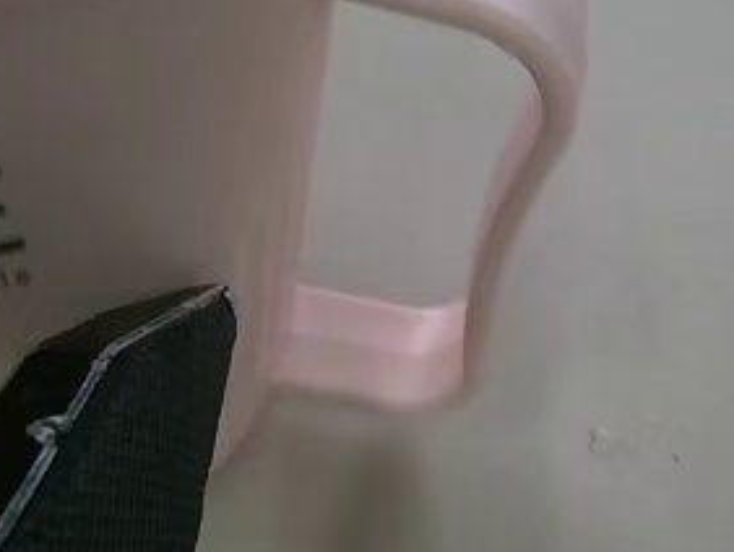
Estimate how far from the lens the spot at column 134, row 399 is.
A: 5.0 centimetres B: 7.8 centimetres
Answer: B
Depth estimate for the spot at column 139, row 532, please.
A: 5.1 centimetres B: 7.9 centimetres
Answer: B
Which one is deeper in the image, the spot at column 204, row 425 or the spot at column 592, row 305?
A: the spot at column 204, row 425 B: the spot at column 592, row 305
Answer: B
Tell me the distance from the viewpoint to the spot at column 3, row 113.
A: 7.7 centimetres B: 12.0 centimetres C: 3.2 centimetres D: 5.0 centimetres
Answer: A
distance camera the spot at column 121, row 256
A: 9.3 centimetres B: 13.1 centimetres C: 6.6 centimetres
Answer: A
